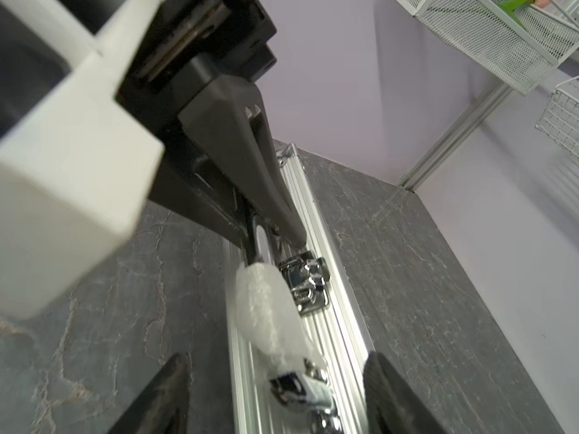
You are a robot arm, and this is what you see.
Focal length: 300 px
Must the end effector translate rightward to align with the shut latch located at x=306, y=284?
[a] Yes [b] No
a

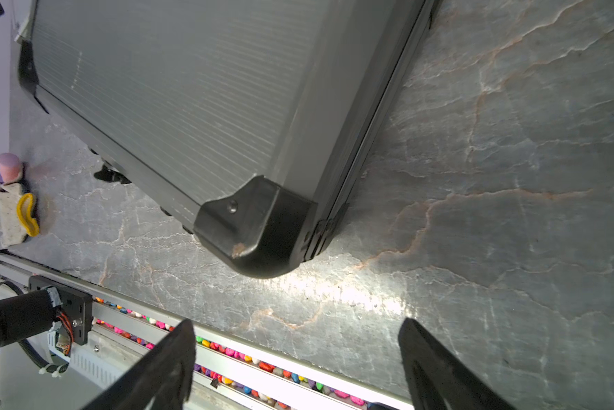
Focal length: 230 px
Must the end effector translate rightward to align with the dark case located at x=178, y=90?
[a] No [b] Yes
a

